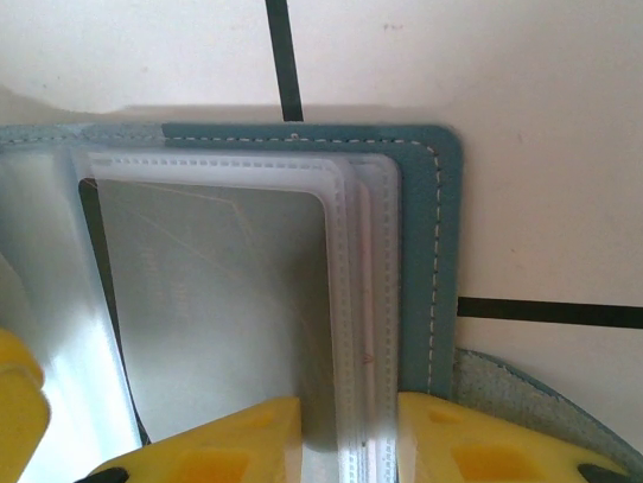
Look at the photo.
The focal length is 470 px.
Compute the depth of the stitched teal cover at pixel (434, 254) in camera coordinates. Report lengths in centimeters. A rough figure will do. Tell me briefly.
It's roughly 8 centimetres from the lens.
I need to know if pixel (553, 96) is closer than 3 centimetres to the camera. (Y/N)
N
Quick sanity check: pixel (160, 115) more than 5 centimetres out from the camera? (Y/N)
Y
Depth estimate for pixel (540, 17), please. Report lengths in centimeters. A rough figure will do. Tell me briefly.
Approximately 6 centimetres.
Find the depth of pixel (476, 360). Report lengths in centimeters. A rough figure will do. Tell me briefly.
Roughly 8 centimetres from the viewpoint.
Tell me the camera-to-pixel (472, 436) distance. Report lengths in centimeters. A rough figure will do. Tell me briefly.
Roughly 7 centimetres from the viewpoint.
